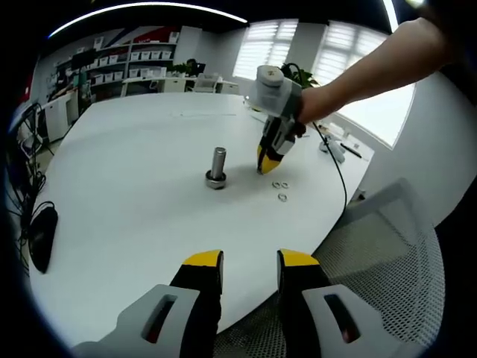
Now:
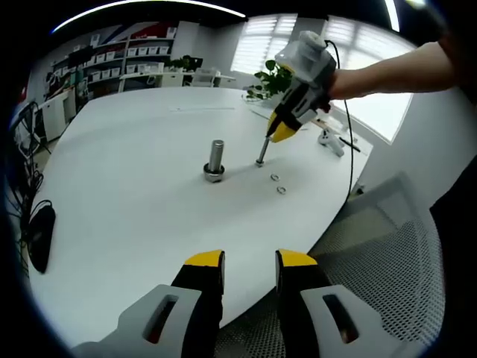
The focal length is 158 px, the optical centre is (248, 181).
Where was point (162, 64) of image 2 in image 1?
[164, 69]
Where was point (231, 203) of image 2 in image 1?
[233, 209]
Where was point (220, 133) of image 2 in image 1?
[222, 139]
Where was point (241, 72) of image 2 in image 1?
[243, 78]
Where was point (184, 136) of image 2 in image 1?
[187, 142]
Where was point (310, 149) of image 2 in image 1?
[311, 156]
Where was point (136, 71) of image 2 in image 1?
[138, 75]
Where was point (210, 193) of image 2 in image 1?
[212, 199]
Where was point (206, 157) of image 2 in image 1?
[208, 164]
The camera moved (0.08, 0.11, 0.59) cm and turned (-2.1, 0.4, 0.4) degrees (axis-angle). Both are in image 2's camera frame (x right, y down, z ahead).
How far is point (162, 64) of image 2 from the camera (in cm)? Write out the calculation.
In image 1: (164, 69)
Lens distortion: too large to triangulate
Depth: about 205.8 cm
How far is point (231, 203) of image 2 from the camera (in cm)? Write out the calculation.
In image 1: (233, 209)
Lens distortion: small
Without the rotation = (233, 209) rotated by (2.1, -0.4, -0.4) degrees = (232, 203)
Shift in x = 232 - 231 = 1 px, too small to triangulate
Depth: about 23.5 cm
